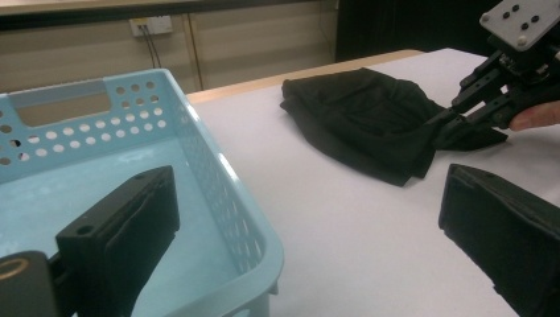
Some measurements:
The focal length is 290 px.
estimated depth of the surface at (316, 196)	26.3 cm
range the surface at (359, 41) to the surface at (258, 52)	55.5 cm
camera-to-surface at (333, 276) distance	19.6 cm
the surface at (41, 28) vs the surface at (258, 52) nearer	the surface at (41, 28)
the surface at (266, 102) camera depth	43.6 cm
